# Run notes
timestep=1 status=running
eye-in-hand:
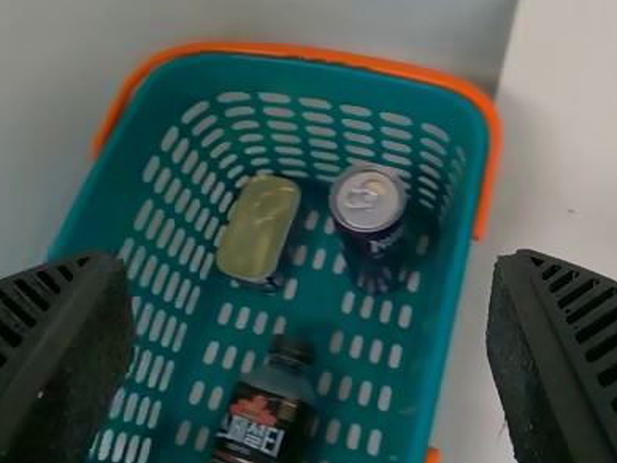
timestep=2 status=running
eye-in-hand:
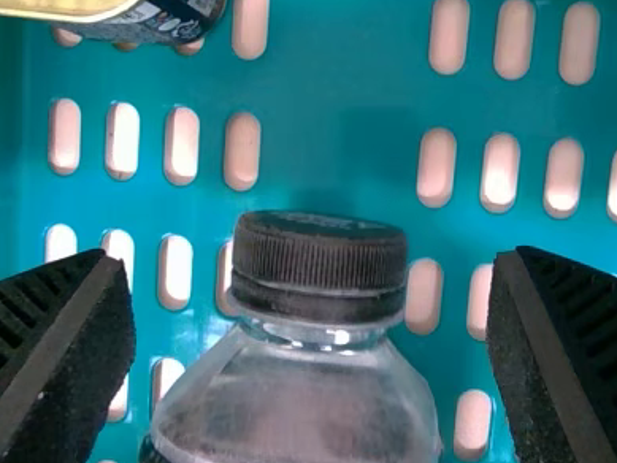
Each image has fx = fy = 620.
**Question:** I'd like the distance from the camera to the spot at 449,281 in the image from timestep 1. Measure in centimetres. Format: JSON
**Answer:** {"result_cm": 35.7}

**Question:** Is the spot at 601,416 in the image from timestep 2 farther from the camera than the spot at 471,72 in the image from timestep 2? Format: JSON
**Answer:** {"result": false}

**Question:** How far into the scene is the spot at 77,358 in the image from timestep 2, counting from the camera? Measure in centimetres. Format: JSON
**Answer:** {"result_cm": 9.7}

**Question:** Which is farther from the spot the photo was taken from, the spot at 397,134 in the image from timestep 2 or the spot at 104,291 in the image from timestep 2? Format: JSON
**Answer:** {"result": "spot at 397,134 in the image from timestep 2"}

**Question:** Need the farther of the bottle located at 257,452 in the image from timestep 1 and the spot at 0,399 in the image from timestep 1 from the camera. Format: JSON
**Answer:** {"result": "bottle located at 257,452 in the image from timestep 1"}

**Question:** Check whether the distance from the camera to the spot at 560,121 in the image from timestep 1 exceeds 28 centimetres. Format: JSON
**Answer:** {"result": true}

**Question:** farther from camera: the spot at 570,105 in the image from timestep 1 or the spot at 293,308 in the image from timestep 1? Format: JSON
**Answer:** {"result": "spot at 293,308 in the image from timestep 1"}

